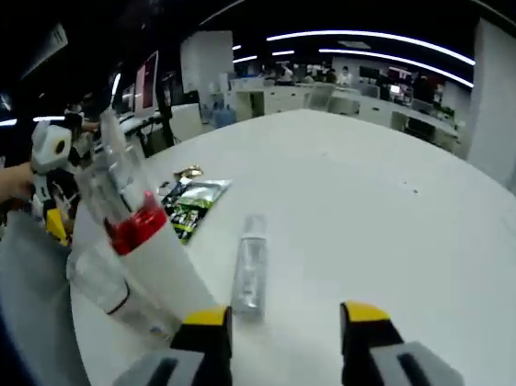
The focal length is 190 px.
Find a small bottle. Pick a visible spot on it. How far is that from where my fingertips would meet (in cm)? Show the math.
Where the fingertips would meet: at (302, 298), depth ≈ 12.8 cm
Small bottle: at (248, 289), depth ≈ 15.6 cm
Forward = object depth - fingertip depth = 15.6 - 12.8 = 2.8 cm
Right of the fingertips ≈ -4.4 cm
Down from the fingertips ≈ 0.4 cm
Distance = sqrt(forward^2 + right^2 + down^2) = sqrt(2.8^2 + (-4.4)^2 + 0.4^2) = 5.2 cm
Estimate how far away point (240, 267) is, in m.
0.172
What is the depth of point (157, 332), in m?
0.118
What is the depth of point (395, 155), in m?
0.467
